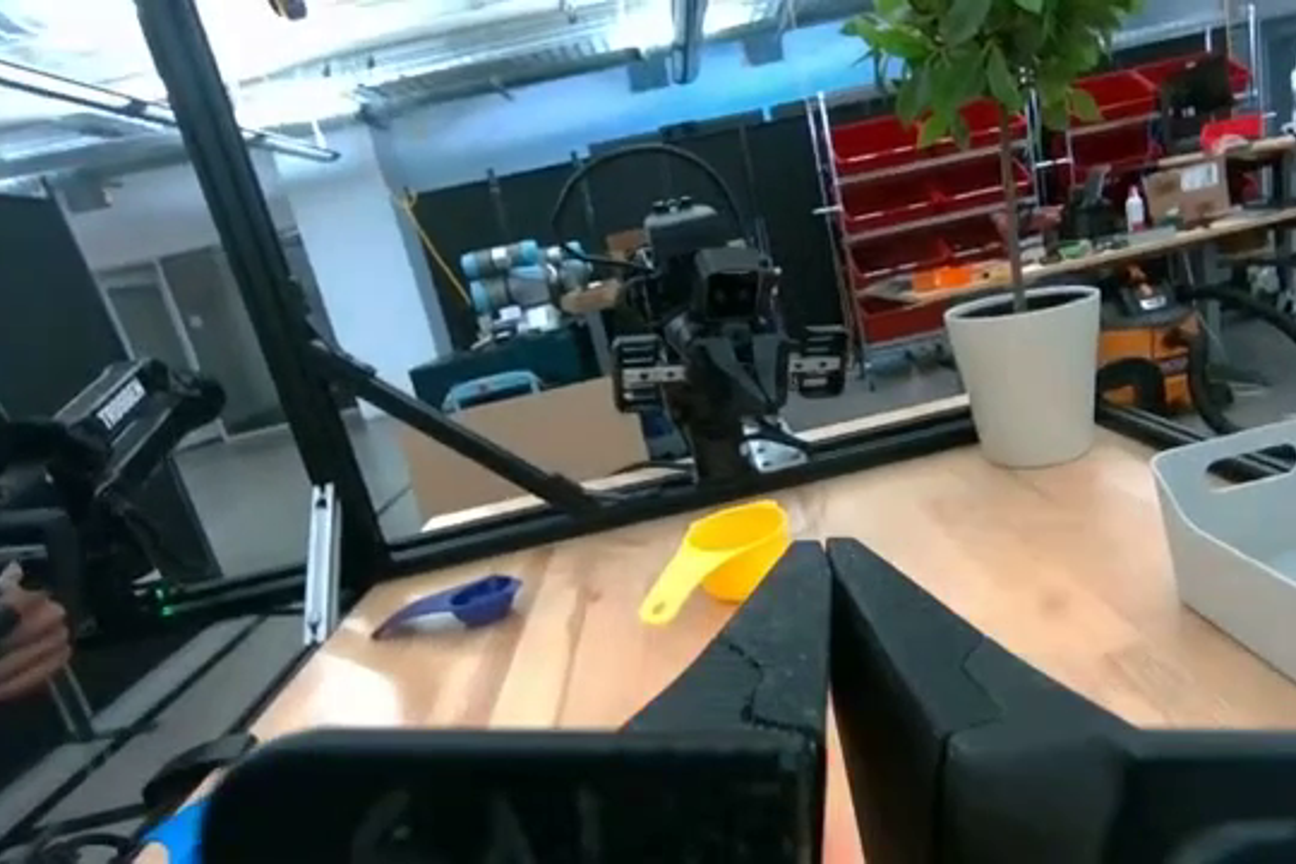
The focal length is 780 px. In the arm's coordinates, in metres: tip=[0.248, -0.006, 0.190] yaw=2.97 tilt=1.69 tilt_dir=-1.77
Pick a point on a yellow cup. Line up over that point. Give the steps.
Yellow cup: at (716, 572)
Spot straight below the gripper: below the image
Error right in the image: about -0.069 m
Error up in the image: about 0.397 m
Image right, in the arm's axes = (cos(yaw), sin(yaw)) = (cos(2.97), sin(2.97)) = (-0.985, 0.171)
Image up, in the arm's axes = (-sin(yaw), cos(yaw)) = (-0.171, -0.985)
Move = error right * image right + error up * image up = -0.069 * (-0.985, 0.171) + 0.397 * (-0.171, -0.985) = (0.000, -0.403) m
Target = tip + move = (0.248, -0.006) + (0.000, -0.403) = (0.248, -0.409) m
Length of the move = sqrt(0.000^2 + (-0.403)^2) = 0.403 m
Lined up to begin with (within 0.02 m)? 0.403 >= 0.02, so no
